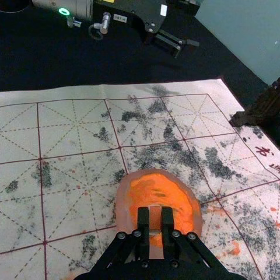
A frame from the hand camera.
### Estimate depth: the spot at (x=54, y=12). Round it.
around 12 in

### What's the 3D distance the small block at (x=155, y=217) to the dish at (x=124, y=201)? Round it.
around 4 in

### I need the actual distance from the spot at (x=54, y=12) to the spot at (x=178, y=70), not the on-screen one. Round it.
around 10 in

### Tell me the distance from the viewpoint to the dish at (x=124, y=201). Round it.
around 10 in

### the depth at the small block at (x=155, y=217)? Round it.
around 6 in

### Would the spot at (x=178, y=70) be farther from the viewpoint than the spot at (x=185, y=46)?
yep

### Give me the direct distance from the spot at (x=160, y=83) to the spot at (x=185, y=46). Round it.
around 5 in

### Estimate the distance that separates the spot at (x=186, y=101) and the spot at (x=182, y=153). Round it.
around 5 in

